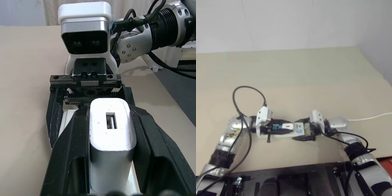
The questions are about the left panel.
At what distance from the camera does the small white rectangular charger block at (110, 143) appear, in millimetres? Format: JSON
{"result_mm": 73}

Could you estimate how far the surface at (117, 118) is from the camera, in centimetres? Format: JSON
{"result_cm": 8.5}

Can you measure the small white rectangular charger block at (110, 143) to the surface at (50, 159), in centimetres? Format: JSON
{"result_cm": 2.7}

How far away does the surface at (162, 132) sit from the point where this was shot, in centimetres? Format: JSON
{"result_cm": 7.1}

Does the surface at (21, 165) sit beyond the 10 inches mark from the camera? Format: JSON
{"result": false}

